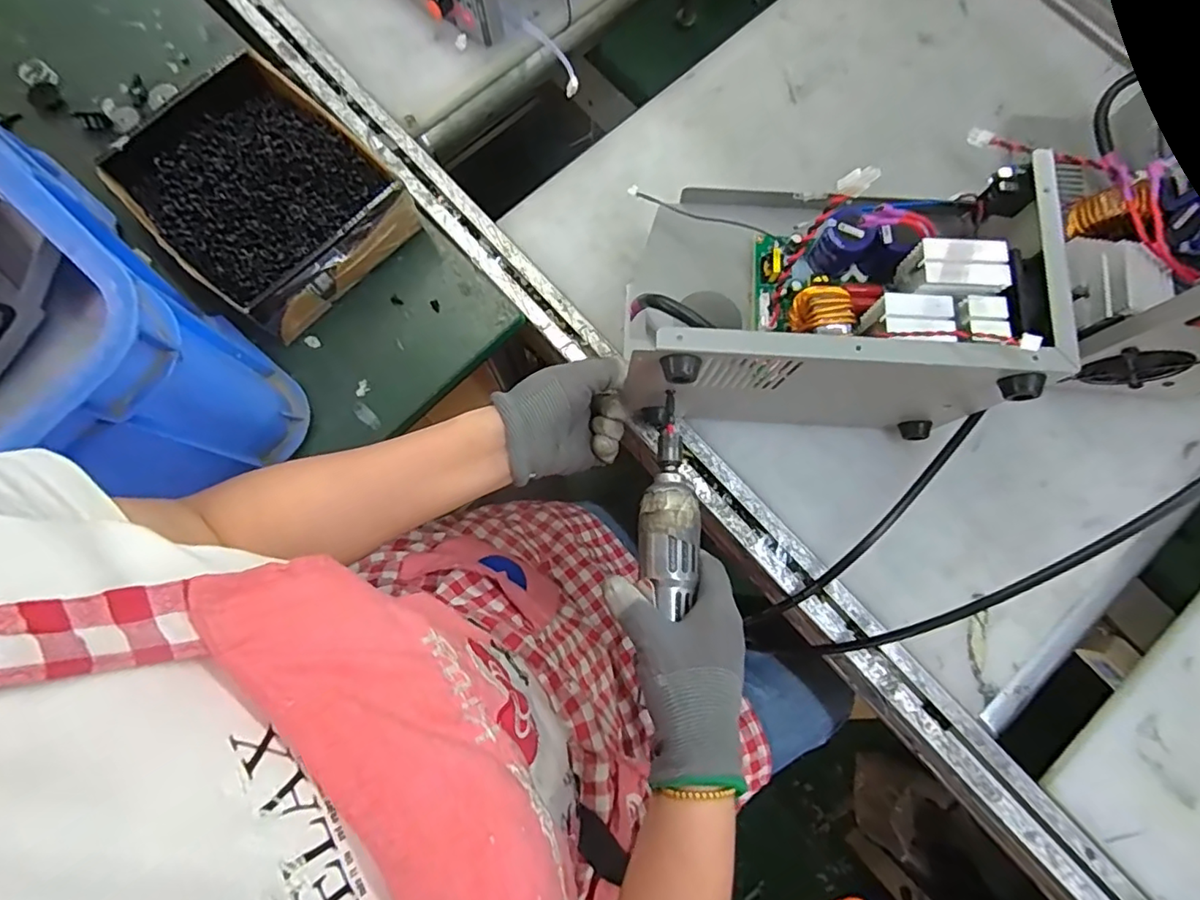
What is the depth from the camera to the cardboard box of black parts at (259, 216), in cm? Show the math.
Opposite edges: (168, 101), (349, 290)
Actual size across the view ≈ 22.8 cm
Size in the image = √((349 - 168)² + (290 - 101)²) = 262 px
Focal length ≈ 570 px
Distance from the camera = focal length · actual size / size in the image = 570 · 22.8 / 262 = 49.6 cm
